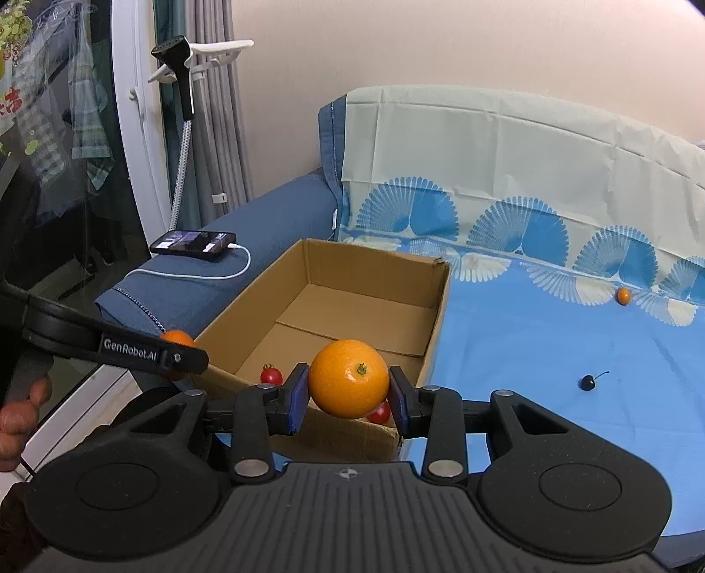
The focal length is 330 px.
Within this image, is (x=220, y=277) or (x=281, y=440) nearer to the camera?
(x=281, y=440)

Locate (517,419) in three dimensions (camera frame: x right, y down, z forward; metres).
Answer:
(0.044, 0.032, 0.073)

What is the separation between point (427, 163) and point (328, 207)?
10.92 inches

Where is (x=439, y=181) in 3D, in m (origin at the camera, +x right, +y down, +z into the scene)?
(0.223, -0.283, 0.770)

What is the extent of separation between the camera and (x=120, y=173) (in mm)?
1146

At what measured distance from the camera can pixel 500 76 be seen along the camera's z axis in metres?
0.70

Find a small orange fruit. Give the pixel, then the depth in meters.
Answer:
[624, 295], 0.583 meters

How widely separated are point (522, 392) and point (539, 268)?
403 mm

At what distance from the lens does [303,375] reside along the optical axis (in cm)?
12.3

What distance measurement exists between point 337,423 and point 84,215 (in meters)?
1.57

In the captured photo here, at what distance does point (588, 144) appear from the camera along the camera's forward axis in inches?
23.03

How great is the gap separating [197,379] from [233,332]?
102mm

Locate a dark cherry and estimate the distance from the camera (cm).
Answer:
[588, 383], 42.6 cm

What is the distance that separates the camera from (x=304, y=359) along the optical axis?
0.51 metres

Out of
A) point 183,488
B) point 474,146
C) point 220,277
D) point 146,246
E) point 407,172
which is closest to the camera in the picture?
point 183,488

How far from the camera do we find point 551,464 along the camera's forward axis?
0.05 m

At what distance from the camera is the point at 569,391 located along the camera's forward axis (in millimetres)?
434

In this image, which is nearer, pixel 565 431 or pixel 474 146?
pixel 565 431

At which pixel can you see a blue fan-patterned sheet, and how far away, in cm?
[529,344], 53.4 cm

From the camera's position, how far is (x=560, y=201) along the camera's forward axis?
66.9 cm
